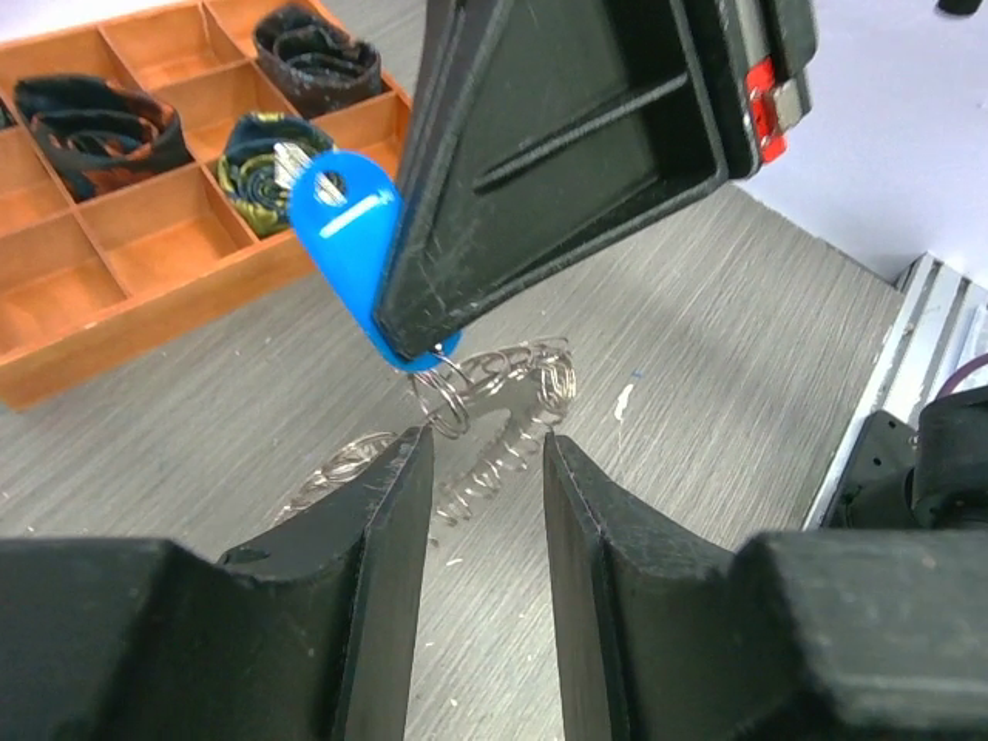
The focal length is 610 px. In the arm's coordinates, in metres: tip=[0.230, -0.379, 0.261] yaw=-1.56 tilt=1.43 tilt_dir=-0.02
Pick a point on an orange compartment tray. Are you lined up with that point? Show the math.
Orange compartment tray: at (70, 300)
Where the gripper would land if lowered straight down: (419, 613)
Offset right in the image ≈ -0.249 m
Offset up in the image ≈ 0.189 m
Image right, in the arm's axes = (cos(yaw), sin(yaw)) = (cos(-1.56), sin(-1.56)) = (0.011, -1.000)
Image up, in the arm's axes = (-sin(yaw), cos(yaw)) = (1.000, 0.011)
Move = offset right * image right + offset up * image up = -0.249 * (0.011, -1.000) + 0.189 * (1.000, 0.011) = (0.186, 0.251) m
Goal = tip + move = (0.230, -0.379) + (0.186, 0.251) = (0.416, -0.128) m
Distance to move = sqrt(0.186^2 + 0.251^2) = 0.312 m
Lined up (within 0.02 m)? 0.312 >= 0.02, so no
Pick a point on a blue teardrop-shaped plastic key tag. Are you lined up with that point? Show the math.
Blue teardrop-shaped plastic key tag: at (348, 235)
Where the gripper would land if lowered straight down: (419, 613)
Offset right in the image ≈ -0.035 m
Offset up in the image ≈ 0.020 m
Image right, in the arm's axes = (cos(yaw), sin(yaw)) = (cos(-1.56), sin(-1.56)) = (0.011, -1.000)
Image up, in the arm's axes = (-sin(yaw), cos(yaw)) = (1.000, 0.011)
Move = offset right * image right + offset up * image up = -0.035 * (0.011, -1.000) + 0.020 * (1.000, 0.011) = (0.020, 0.035) m
Goal = tip + move = (0.230, -0.379) + (0.020, 0.035) = (0.250, -0.344) m
Distance to move = sqrt(0.020^2 + 0.035^2) = 0.040 m
Lined up (within 0.02 m)? 0.040 >= 0.02, so no
